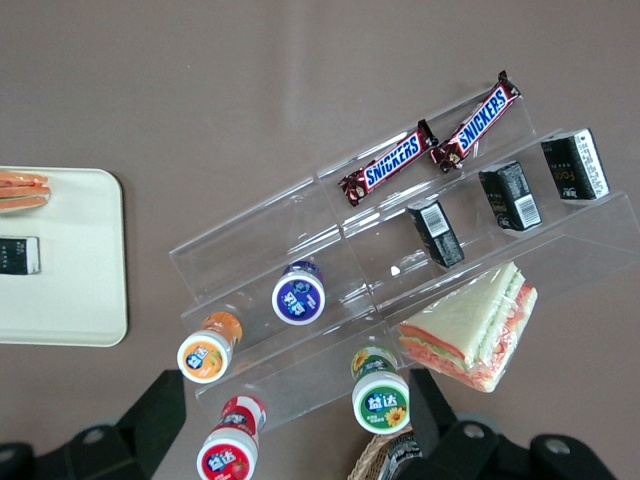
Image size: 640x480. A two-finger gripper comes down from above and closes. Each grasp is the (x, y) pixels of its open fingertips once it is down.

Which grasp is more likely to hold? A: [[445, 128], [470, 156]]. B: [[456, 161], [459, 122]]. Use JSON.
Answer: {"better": "A", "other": "too_narrow"}

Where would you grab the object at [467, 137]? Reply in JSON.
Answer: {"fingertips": [[413, 120], [445, 177]]}

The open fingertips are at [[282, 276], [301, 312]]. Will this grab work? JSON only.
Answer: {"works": false, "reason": "too_narrow"}

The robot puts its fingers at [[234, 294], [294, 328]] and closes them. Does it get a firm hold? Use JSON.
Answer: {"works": false, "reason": "slips"}

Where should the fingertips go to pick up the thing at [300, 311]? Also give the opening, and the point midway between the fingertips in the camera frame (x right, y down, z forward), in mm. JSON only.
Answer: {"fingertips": [[268, 281], [332, 301]], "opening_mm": 75, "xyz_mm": [-26, 57, 430]}

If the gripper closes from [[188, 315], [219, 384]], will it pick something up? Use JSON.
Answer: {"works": true}

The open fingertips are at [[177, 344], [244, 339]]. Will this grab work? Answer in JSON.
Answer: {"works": true}

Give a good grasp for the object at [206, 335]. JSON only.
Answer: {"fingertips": [[185, 326], [239, 365]]}

